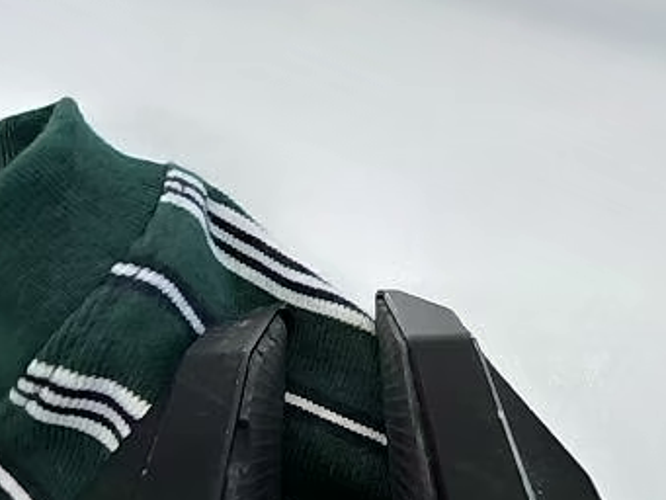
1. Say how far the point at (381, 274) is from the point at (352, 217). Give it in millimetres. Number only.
13
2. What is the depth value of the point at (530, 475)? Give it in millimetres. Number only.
60
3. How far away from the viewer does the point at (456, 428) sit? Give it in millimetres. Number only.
63
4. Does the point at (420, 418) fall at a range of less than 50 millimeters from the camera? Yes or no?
no
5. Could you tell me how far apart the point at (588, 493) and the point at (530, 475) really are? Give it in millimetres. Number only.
6
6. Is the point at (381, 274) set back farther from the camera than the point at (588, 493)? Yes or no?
yes
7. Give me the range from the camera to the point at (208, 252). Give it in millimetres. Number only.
98
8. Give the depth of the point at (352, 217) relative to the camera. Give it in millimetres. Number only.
118
